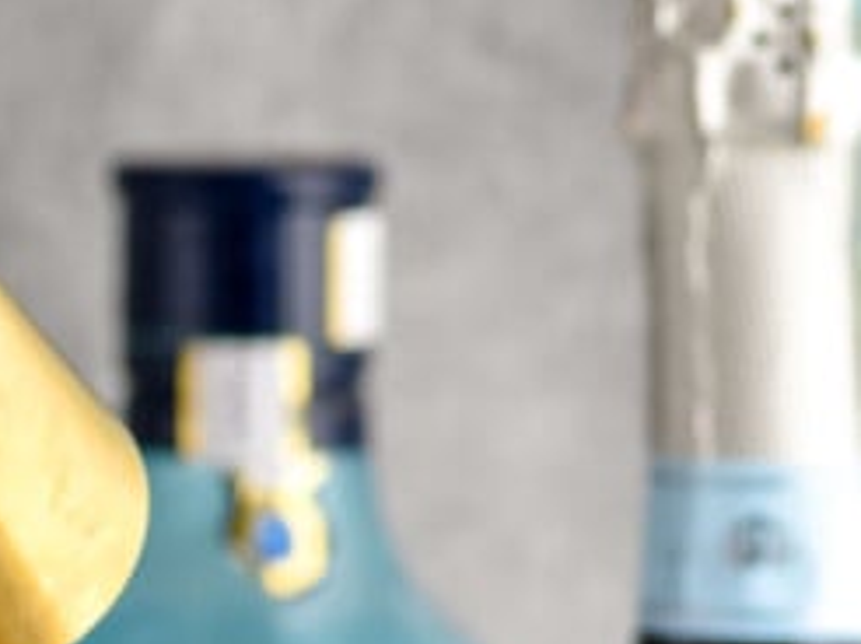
The bottle cap at (253, 253) sits 104 centimetres from the camera.
